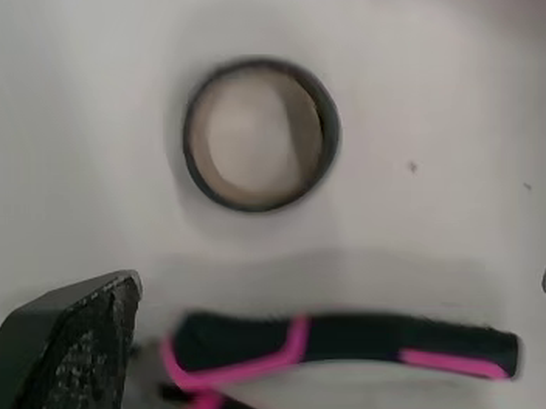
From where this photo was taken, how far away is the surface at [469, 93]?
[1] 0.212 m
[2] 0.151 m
2
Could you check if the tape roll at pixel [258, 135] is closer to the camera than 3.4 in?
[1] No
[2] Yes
1
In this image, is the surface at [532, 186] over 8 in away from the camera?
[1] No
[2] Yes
1
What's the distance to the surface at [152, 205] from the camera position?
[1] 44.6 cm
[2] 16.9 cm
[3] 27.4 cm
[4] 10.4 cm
2
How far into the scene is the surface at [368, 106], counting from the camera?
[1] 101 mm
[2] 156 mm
2
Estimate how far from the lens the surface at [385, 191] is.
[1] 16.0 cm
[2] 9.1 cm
1
